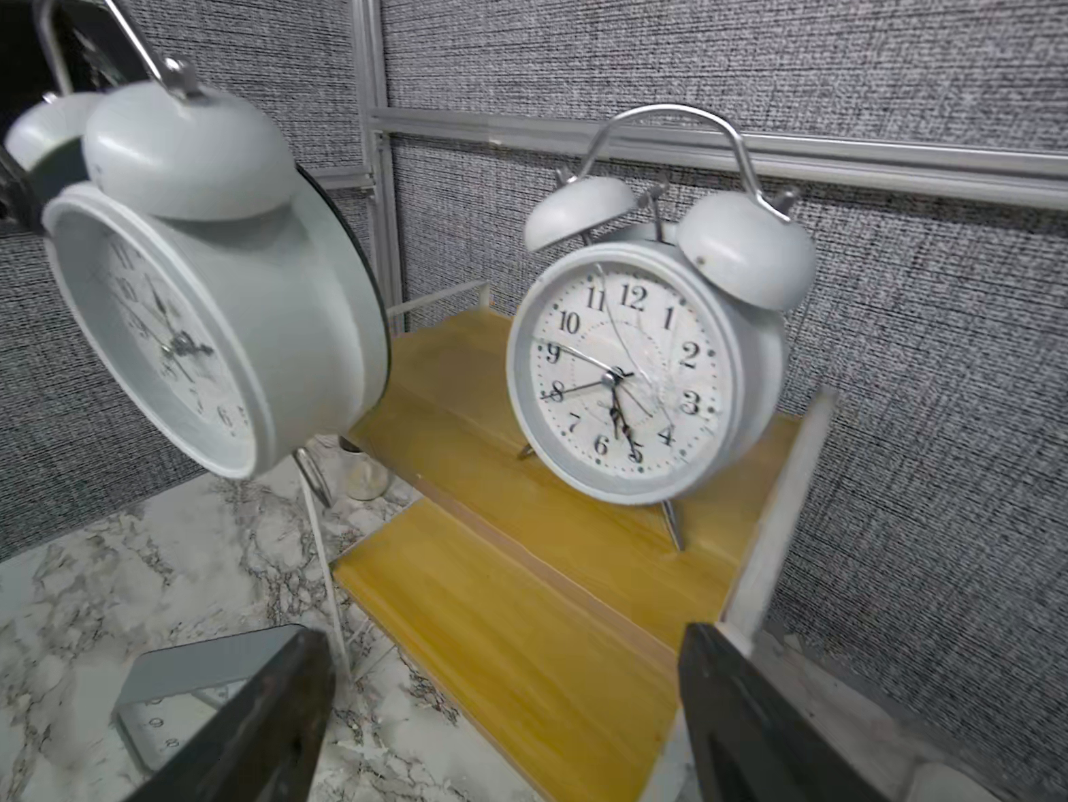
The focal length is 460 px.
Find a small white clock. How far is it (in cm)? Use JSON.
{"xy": [646, 338], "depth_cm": 16.6}
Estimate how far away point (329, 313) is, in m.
0.15
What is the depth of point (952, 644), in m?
0.45
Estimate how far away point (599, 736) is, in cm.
30.6
